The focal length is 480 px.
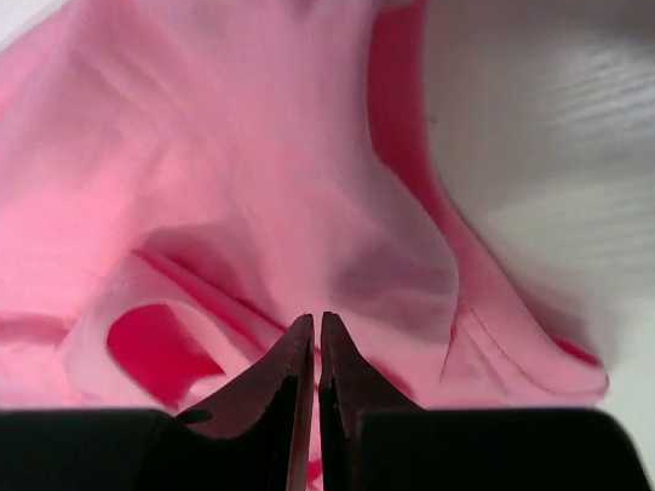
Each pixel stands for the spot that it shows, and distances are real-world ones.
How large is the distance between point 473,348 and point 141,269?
0.121 metres

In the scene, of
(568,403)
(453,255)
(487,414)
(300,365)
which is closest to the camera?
(487,414)

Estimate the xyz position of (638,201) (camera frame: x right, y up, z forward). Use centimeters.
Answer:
(8.6, 1.2, 13.0)

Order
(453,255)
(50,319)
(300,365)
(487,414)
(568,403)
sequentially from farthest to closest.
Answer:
(50,319) > (568,403) > (453,255) > (300,365) > (487,414)

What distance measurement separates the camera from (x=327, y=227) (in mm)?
147

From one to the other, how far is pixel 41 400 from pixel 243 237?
267 mm

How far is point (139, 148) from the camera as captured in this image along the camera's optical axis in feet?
0.513

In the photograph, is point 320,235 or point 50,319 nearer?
point 320,235

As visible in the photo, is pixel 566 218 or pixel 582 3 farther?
pixel 566 218

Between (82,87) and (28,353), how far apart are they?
20.2cm

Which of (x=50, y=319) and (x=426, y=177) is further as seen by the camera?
(x=50, y=319)

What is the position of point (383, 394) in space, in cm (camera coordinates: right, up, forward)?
(1.0, -2.6, 8.3)

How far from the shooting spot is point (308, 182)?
0.140 metres

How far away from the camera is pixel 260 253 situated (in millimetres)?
171

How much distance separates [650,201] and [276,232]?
111 millimetres

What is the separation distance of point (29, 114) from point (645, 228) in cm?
18.8

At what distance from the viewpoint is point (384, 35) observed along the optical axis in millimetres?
117

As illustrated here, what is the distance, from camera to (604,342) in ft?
0.539

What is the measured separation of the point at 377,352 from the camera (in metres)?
0.176

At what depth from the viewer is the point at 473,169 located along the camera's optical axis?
0.138 metres

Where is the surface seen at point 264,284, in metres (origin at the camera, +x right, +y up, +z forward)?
(-0.023, -0.014, 0.178)

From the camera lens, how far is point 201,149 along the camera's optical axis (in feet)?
0.501
